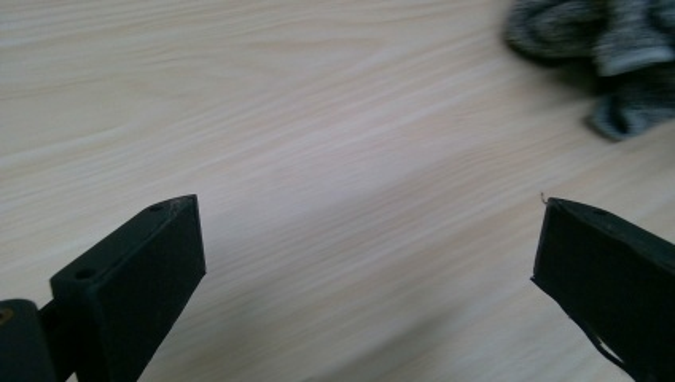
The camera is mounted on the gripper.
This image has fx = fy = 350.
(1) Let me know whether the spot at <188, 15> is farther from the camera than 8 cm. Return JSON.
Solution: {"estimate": true}
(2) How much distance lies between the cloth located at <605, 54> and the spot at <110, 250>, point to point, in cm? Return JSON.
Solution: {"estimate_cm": 19.7}
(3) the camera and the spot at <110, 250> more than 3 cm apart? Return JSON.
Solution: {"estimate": true}
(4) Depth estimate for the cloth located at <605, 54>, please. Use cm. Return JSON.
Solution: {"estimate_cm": 15.2}
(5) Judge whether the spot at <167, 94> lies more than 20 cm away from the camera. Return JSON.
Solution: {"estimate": false}
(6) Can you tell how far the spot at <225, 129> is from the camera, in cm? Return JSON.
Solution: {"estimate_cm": 14.6}
